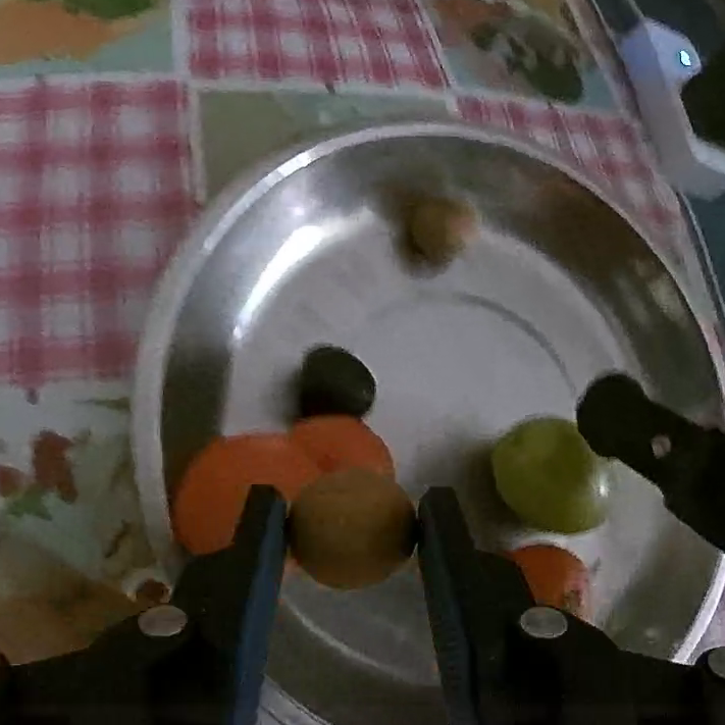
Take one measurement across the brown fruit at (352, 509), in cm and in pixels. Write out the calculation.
Physical span ≈ 2.5 cm
Edge pixels: (352, 467), (352, 589)
Span in pixels = 589 − 467 = 122 px
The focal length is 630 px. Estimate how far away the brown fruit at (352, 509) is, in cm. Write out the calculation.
Depth = focal length × physical span / span in pixels = 630 × 2.5 / 122 = 12.9 cm
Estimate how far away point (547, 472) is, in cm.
19.1
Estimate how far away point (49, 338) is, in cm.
18.6
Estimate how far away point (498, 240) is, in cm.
25.1
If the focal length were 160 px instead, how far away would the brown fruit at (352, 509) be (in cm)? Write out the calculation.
Depth = focal length × physical span / span in pixels = 160 × 2.5 / 122 = 3.3 cm
